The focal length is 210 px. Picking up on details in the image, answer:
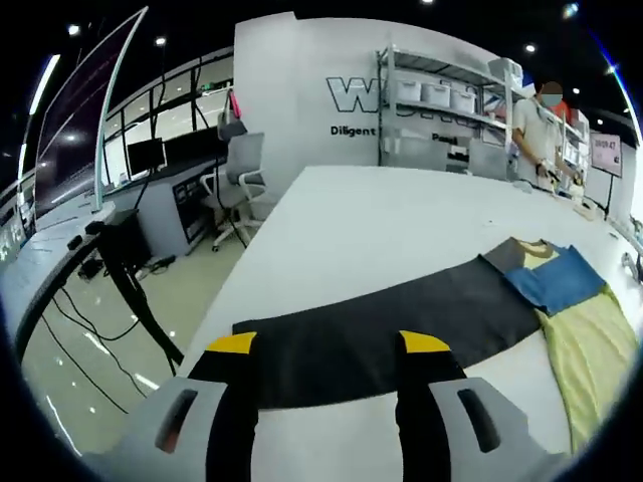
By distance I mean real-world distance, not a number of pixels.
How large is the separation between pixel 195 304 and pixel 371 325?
1372mm

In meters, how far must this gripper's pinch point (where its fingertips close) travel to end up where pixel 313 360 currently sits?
0.050

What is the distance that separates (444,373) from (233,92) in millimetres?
2551

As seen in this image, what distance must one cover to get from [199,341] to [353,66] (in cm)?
275.9

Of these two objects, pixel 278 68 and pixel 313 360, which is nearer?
pixel 313 360

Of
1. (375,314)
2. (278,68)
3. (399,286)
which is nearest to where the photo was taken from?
(375,314)

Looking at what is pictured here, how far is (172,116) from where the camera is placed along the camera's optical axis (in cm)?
240.8

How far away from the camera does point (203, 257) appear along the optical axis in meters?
1.640

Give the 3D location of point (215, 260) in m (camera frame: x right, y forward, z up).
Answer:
(-0.926, 1.601, -0.169)

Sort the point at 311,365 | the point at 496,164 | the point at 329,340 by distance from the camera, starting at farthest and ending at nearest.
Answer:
the point at 496,164 → the point at 329,340 → the point at 311,365

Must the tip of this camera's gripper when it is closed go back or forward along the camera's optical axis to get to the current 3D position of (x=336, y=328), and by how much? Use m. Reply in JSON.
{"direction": "forward", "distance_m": 0.052}

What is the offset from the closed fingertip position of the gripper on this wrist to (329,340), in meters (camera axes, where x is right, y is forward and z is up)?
(0.004, 0.040, -0.034)

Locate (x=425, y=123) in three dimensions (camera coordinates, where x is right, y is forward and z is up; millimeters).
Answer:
(1227, 2156, 1458)

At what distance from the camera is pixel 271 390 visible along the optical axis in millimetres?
123

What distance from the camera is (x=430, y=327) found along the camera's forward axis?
167 millimetres

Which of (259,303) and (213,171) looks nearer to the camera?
(259,303)

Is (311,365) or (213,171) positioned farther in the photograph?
(213,171)

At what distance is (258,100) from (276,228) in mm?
2328

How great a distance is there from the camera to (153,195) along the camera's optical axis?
4.331ft

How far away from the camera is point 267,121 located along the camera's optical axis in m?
2.091

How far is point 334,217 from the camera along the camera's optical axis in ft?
1.297

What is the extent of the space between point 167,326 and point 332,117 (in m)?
2.532

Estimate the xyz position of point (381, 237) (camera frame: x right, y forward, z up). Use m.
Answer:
(0.084, 0.323, 0.004)

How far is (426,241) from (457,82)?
300.3cm

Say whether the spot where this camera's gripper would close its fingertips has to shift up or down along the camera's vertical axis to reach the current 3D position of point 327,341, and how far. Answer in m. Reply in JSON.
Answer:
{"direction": "down", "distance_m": 0.034}

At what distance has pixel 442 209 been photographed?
431 mm

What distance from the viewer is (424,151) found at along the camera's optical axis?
64.80 inches
